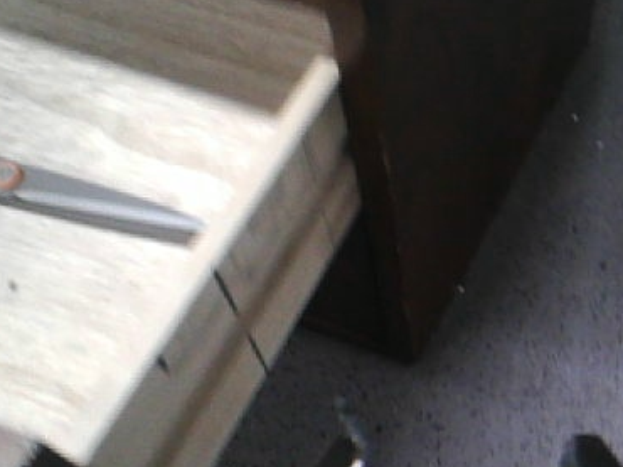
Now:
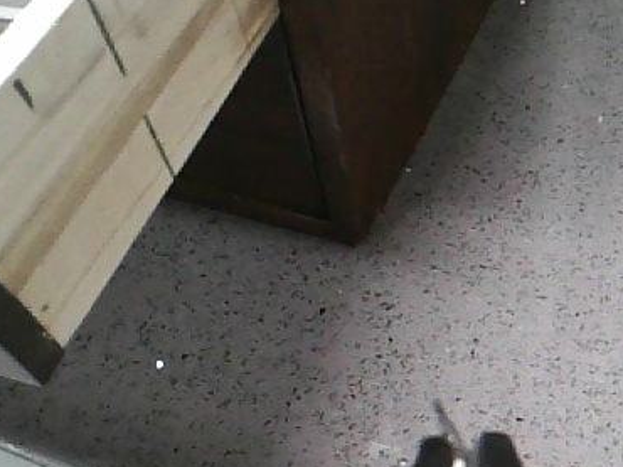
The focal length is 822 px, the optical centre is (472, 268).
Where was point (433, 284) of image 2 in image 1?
[480, 407]
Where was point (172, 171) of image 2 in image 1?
[266, 366]
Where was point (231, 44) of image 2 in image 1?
[321, 251]
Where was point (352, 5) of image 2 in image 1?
[423, 188]
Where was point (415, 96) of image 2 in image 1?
[471, 227]
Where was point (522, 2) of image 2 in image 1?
[575, 118]
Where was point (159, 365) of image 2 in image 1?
out of view
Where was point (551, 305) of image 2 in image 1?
hidden
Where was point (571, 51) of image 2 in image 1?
[619, 172]
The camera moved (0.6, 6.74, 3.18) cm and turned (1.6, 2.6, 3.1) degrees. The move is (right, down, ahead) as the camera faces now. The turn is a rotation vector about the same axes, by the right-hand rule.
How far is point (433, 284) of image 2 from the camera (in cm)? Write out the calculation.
Match in image 1: (480, 407)
Lens distortion: small
Without the rotation = (480, 407) rotated by (-1.6, -2.6, -3.1) degrees = (451, 431)
Disparity in y = 431 - 284 = 147 px
Pixels from centre = 431 - 268 = 163 px
Depth = (focal length * move down - pixels from centre * move ahead) / disparity = (822 * 6.74 - 163 * 3.18) / 147 = (5540.28 - 518.34) / 147 = 5021.94 / 147 = 34.2 cm
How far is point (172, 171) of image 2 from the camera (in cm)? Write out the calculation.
Match in image 1: (266, 366)
Lens distortion: small
Without the rotation = (266, 366) rotated by (-1.6, -2.6, -3.1) degrees = (231, 403)
Disparity in y = 403 - 171 = 232 px
Pixels from centre = 403 - 268 = 135 px
Depth = (focal length * move down - pixels from centre * move ahead) / disparity = (822 * 6.74 - 135 * 3.18) / 232 = (5540.28 - 429.3) / 232 = 5110.98 / 232 = 22.0 cm
